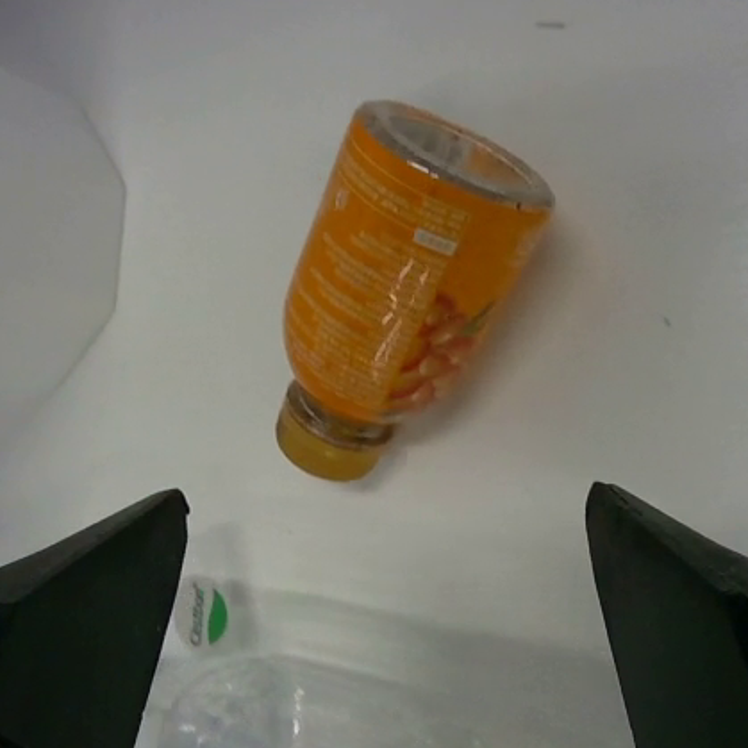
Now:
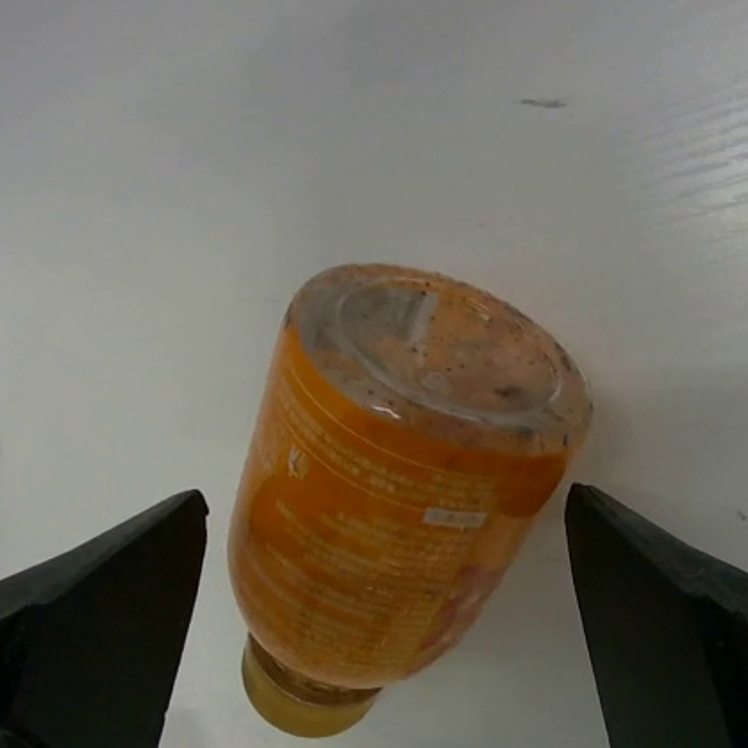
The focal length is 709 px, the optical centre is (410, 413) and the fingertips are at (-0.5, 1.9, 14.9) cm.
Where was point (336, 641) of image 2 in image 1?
[343, 345]
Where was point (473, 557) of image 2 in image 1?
[448, 287]
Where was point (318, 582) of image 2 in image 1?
[340, 291]
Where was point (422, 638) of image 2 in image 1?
[404, 357]
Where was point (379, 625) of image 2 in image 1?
[375, 333]
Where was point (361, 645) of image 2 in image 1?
[360, 351]
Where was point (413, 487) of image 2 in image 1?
[409, 209]
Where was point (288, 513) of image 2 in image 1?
[329, 239]
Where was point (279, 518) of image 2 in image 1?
[323, 245]
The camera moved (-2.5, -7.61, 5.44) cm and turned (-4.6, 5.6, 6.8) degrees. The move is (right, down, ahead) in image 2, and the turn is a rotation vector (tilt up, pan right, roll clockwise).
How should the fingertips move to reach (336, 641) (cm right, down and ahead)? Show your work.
In image 1: (343, 345)
Lens distortion: small
Without the rotation = (343, 345) rotated by (4.6, -5.6, -6.8) degrees = (260, 298)
Shift in y = 298 - 641 = -343 px
Pixels from centre = 298 - 413 = -115 px
Depth = (focal length × move down - pixels from centre × move ahead) / shift = (709 × (-7.61) - (-115) × 5.44) / (-343) = (-5395.49 - (-625.6)) / (-343) = -4769.89 / (-343) = 13.9 cm
Right of the camera = (x - centre x) × depth / focal length = (336 - 410) × 13.9 / 709 = -1.5 cm
Down from the camera = (y - centre y) × depth / focal length = (641 - 413) × 13.9 / 709 = 4.5 cm
From the fingertips = (right, down, depth) - fingertips = (-1.5, 4.5, 13.9) - (-0.5, 1.9, 14.9) = (-1.0, 2.6, -1.0) cm
Is that point where the fingertips would close? maybe
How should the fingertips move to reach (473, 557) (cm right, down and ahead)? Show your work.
In image 1: (448, 287)
Lens distortion: small
Without the rotation = (448, 287) rotated by (4.6, -5.6, -6.8) degrees = (360, 228)
Shift in y = 228 - 557 = -329 px
Pixels from centre = 228 - 413 = -185 px
Depth = (focal length × move down - pixels from centre × move ahead) / shift = (709 × (-7.61) - (-185) × 5.44) / (-329) = (-5395.49 - (-1006.4)) / (-329) = -4389.09 / (-329) = 13.3 cm
Right of the camera = (x - centre x) × depth / focal length = (473 - 410) × 13.3 / 709 = 1.2 cm
Down from the camera = (y - centre y) × depth / focal length = (557 - 413) × 13.3 / 709 = 2.7 cm
From the fingertips = (right, down, depth) - fingertips = (1.2, 2.7, 13.3) - (-0.5, 1.9, 14.9) = (1.7, 0.8, -1.6) cm
Is that point where the fingertips would close? yes
